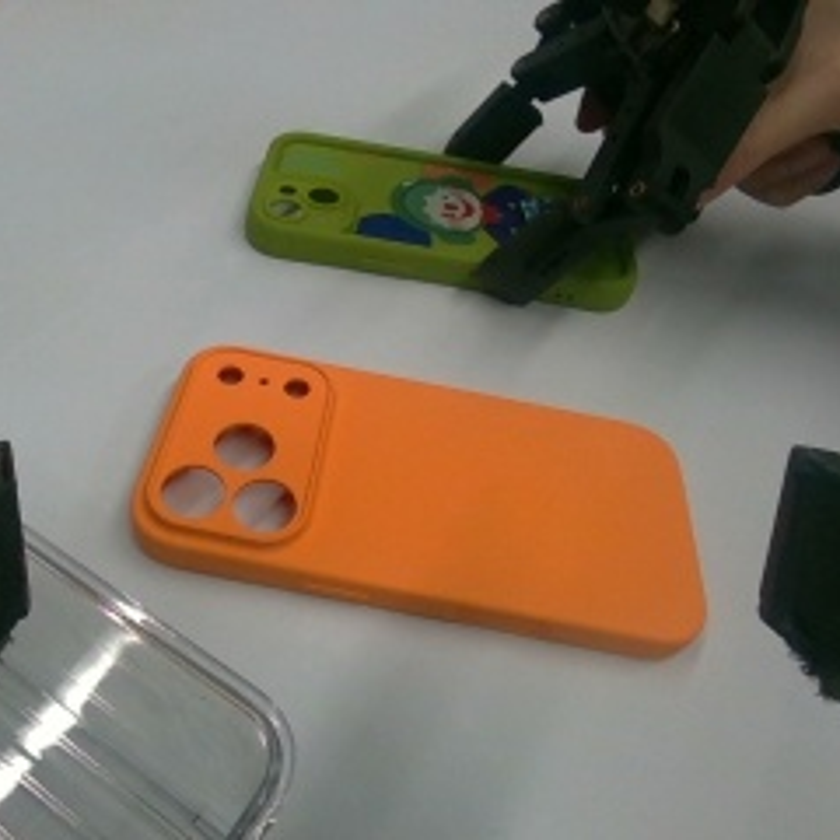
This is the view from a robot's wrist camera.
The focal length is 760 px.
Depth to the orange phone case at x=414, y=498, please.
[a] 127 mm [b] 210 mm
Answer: b
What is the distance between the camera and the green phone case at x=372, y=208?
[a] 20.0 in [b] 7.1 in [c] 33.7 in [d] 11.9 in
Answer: d
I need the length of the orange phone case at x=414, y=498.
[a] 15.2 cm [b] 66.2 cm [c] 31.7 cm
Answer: a
